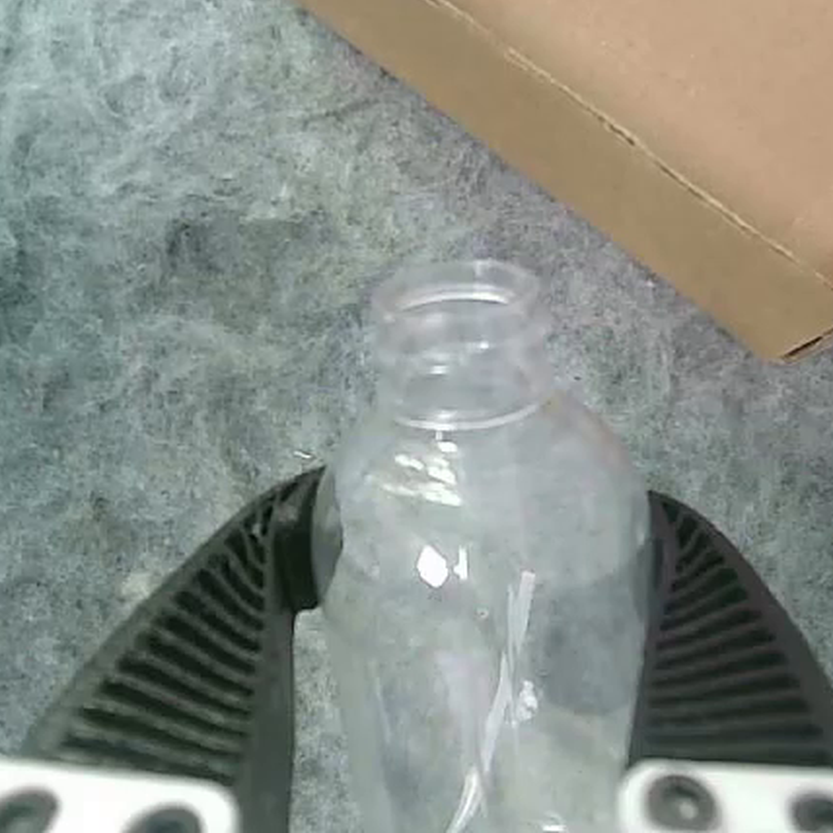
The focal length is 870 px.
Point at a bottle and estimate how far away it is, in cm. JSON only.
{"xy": [481, 512], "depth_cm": 12.4}
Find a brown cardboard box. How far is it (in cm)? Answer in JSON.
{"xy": [779, 92], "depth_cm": 21.3}
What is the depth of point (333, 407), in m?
0.206
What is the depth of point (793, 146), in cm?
21.1
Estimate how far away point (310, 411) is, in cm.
20.6
